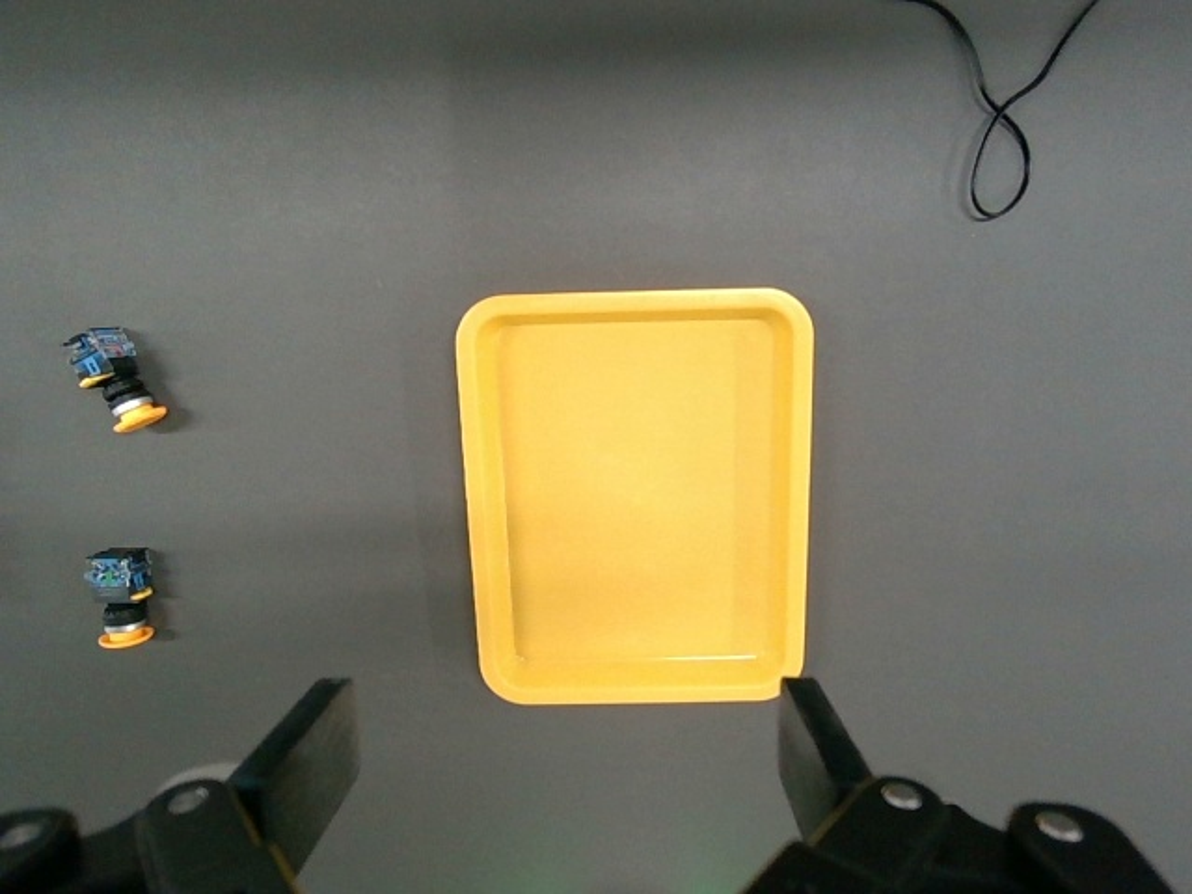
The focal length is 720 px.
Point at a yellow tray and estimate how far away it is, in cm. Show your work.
Position in the image: (636, 423)
Endpoints: (632, 293), (643, 701)
Apparent size = sqrt((643 - 632)**2 + (701 - 293)**2) = 408 px
Real size ~ 33.1 cm
Distance = focal length * real size / apparent size = 720 * 33.1 / 408 = 58.4 cm
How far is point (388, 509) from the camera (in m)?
0.596
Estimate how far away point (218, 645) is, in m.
0.629
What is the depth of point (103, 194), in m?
0.550
